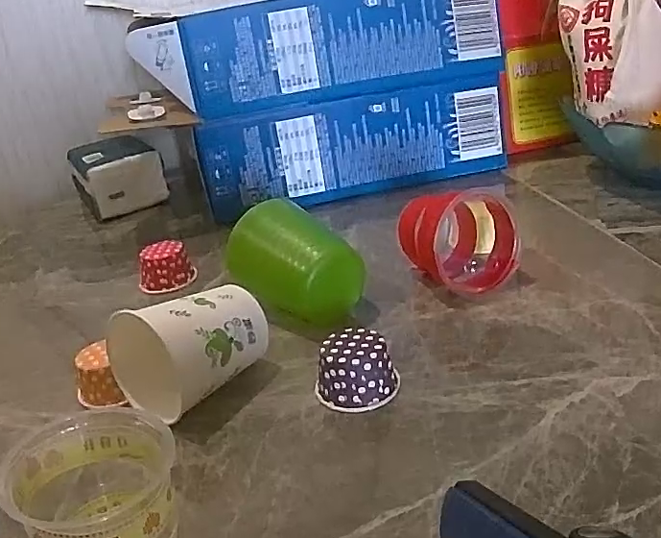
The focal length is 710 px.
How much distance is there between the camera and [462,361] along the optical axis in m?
0.433

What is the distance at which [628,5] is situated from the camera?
0.583 metres

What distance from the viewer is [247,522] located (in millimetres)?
331

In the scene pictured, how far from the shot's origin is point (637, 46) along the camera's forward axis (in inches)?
23.04

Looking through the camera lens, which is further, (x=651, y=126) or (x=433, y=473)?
(x=651, y=126)

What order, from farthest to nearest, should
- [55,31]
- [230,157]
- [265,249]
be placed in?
[55,31] → [230,157] → [265,249]

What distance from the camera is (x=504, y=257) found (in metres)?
0.505

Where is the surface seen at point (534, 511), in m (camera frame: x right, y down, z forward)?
(0.099, 0.110, 0.313)

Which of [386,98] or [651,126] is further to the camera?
[386,98]

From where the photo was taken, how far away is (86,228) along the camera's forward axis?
0.771 metres

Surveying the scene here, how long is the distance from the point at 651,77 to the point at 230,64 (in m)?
0.388

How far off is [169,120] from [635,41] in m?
0.445

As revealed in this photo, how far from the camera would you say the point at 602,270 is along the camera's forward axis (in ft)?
1.680

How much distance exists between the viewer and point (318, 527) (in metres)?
0.322

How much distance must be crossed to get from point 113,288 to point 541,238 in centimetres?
36.9

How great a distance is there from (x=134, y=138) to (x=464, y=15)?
1.378 ft

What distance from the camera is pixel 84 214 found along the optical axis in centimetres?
81.3

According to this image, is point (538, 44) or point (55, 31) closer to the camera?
point (538, 44)

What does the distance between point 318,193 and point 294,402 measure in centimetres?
33.3

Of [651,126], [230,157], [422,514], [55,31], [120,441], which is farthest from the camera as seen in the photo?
[55,31]

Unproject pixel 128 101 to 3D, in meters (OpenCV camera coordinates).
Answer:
(-0.233, -0.200, 0.804)

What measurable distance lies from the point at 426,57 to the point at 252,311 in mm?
368

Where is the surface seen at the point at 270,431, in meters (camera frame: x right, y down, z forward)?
(-0.033, 0.091, 0.394)
